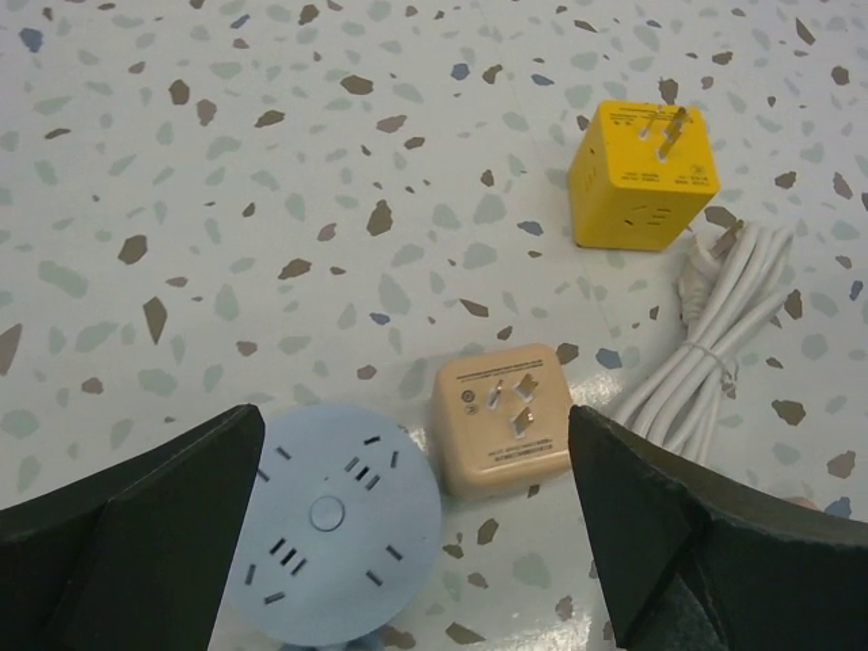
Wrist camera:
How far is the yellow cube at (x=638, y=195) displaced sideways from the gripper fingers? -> Right: 11.0 centimetres.
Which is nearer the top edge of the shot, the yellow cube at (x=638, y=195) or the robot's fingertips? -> The yellow cube at (x=638, y=195).
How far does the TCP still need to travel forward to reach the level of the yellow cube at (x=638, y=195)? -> Around 15.2 centimetres.
